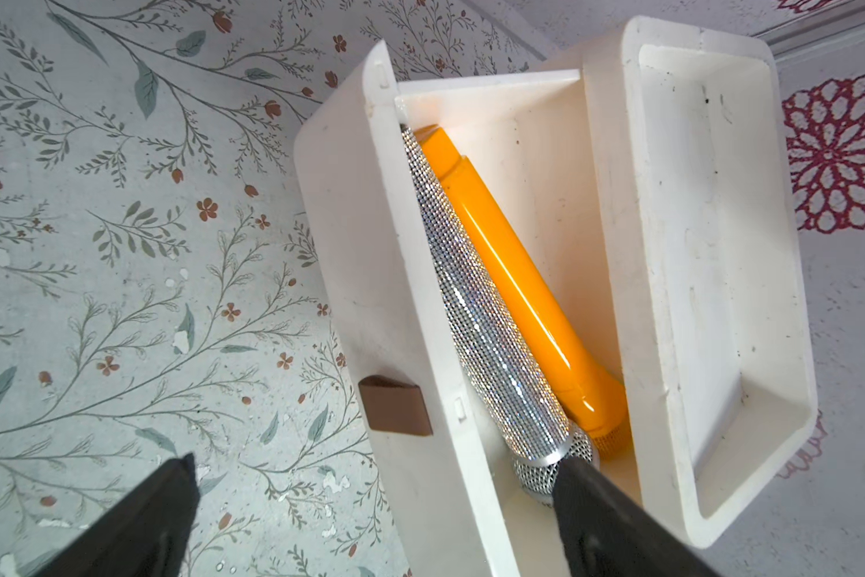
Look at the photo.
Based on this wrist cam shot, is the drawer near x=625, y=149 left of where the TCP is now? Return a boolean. false
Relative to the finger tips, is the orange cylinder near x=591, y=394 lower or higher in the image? higher
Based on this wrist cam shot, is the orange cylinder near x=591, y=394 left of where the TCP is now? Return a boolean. false
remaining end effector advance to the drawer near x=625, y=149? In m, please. 0.135
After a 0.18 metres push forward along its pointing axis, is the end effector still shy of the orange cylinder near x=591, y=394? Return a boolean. false
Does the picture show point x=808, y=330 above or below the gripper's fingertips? above
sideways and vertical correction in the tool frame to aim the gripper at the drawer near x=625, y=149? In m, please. right: 0.122; up: 0.046
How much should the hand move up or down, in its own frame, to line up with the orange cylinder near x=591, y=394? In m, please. down: 0.090
